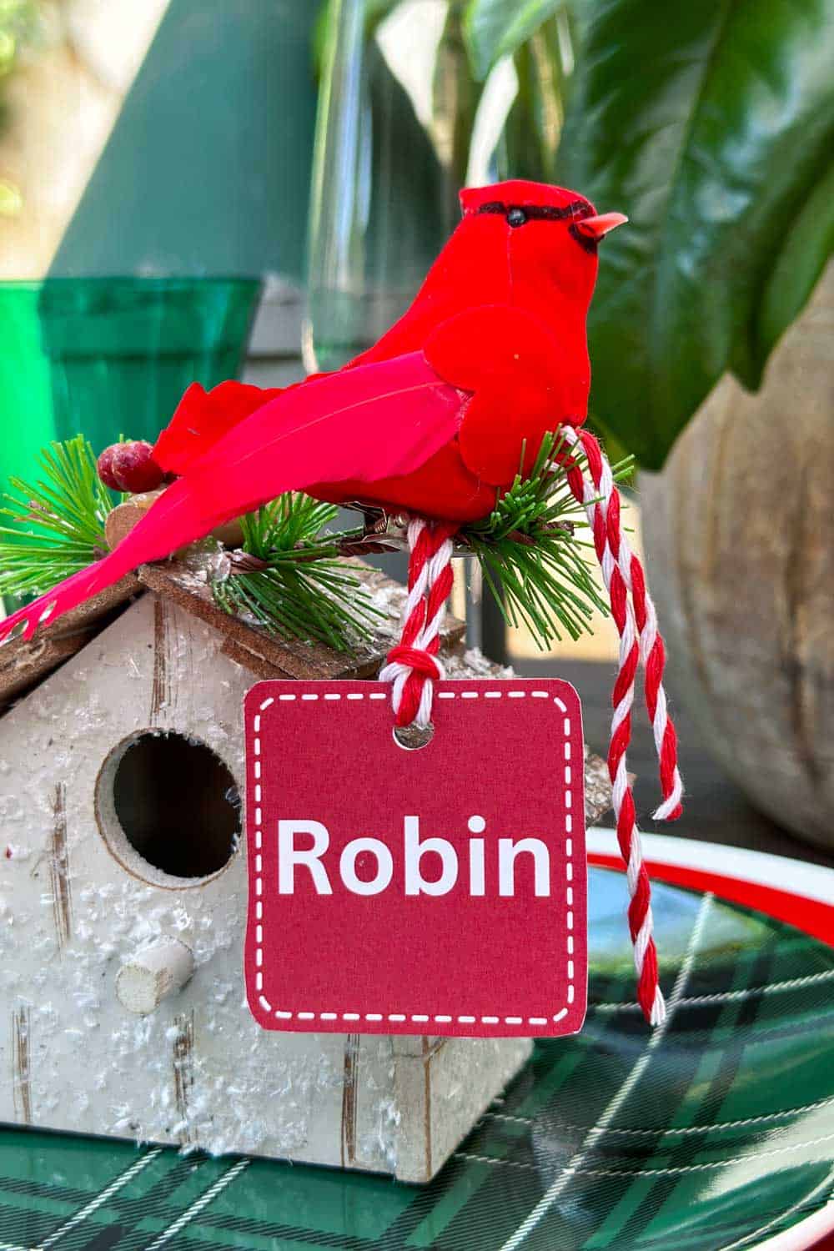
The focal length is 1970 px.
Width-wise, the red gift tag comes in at 5cm.
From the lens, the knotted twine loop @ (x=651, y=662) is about 29cm away.
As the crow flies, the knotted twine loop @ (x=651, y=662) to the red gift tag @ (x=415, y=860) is 5cm.
